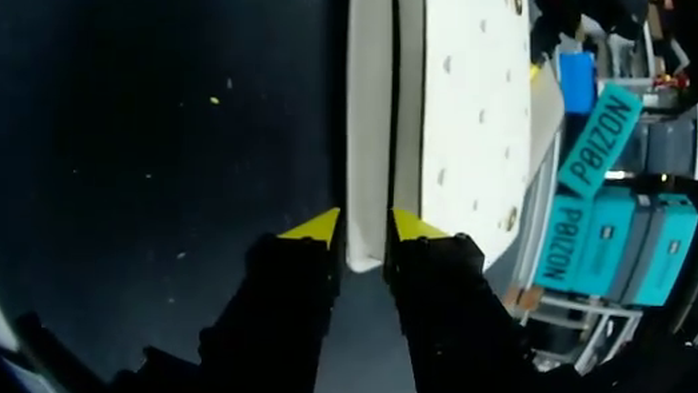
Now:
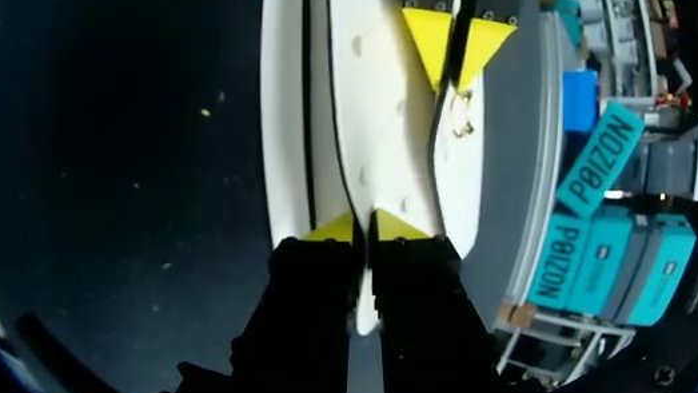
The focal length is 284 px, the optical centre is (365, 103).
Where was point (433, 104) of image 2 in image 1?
moved
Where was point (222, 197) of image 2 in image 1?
[234, 184]
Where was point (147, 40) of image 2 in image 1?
[155, 34]
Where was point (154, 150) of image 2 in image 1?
[165, 141]
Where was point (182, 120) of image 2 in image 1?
[193, 110]
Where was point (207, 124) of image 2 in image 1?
[218, 112]
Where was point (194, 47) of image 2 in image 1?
[201, 38]
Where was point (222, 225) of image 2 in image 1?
[235, 212]
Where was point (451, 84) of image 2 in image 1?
moved
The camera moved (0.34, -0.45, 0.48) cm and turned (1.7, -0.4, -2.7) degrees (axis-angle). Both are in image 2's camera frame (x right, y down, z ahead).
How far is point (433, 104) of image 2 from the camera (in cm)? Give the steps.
In image 1: it moved, so can't triangulate
Depth by eye ≈ 14.3 cm
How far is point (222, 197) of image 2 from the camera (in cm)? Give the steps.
In image 1: (234, 184)
Lens distortion: too large to triangulate
Depth by eye ≈ 11.2 cm
